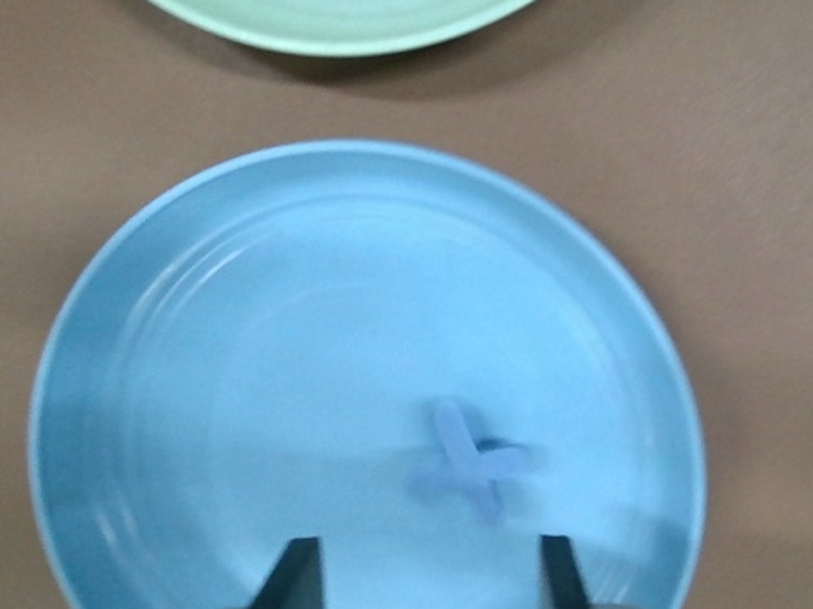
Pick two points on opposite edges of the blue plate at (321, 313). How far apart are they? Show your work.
Actual size ≈ 20.2 cm
Edge pixels: (30, 438), (699, 438)
Size in the image = 699 - 30 = 669 px
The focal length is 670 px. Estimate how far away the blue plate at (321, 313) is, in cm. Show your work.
Depth = focal length * actual size / size in the image = 670 * 20.2 / 669 = 20.2 cm
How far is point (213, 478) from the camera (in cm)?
22.6
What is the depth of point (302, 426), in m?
0.221
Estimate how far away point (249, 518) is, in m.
0.228
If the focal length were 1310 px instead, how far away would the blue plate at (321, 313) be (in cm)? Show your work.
Depth = focal length * actual size / size in the image = 1310 * 20.2 / 669 = 39.6 cm
